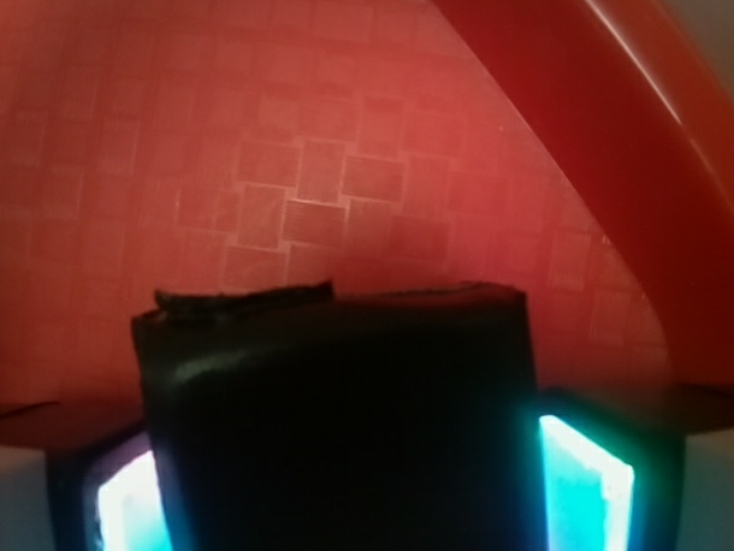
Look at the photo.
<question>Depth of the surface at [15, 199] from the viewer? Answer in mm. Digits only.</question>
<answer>65</answer>
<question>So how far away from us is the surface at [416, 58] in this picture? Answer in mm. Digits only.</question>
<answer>70</answer>
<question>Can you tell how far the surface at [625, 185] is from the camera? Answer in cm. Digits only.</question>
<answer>6.8</answer>
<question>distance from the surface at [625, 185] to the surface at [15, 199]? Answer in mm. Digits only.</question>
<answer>108</answer>
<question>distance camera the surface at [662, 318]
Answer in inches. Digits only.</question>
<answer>3.0</answer>
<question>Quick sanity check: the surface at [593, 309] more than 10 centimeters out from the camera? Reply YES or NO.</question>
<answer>NO</answer>
